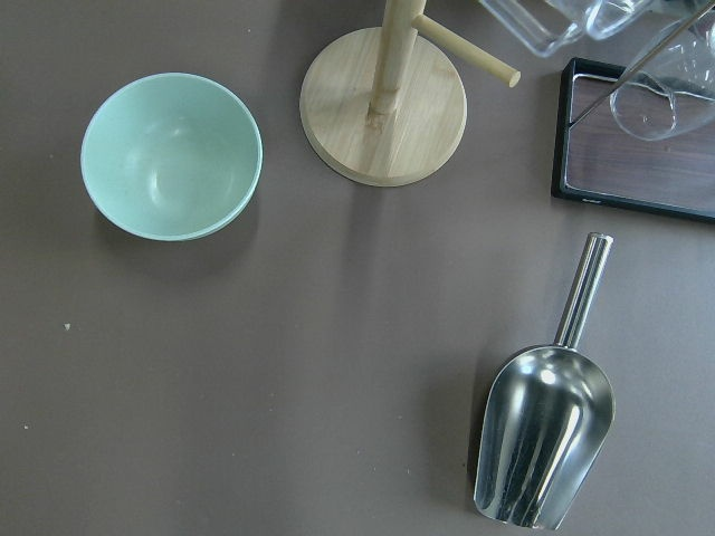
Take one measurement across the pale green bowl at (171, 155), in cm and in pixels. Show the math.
Real span: about 13.5 cm
Opposite edges: (80, 156), (263, 156)
Span in pixels = 263 - 80 = 183 px
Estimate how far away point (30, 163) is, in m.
0.440
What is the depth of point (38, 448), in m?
0.399
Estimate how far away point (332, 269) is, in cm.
44.0
